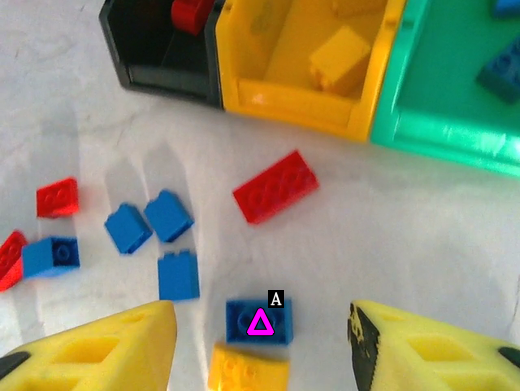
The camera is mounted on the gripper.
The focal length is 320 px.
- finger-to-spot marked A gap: 15.5 centimetres
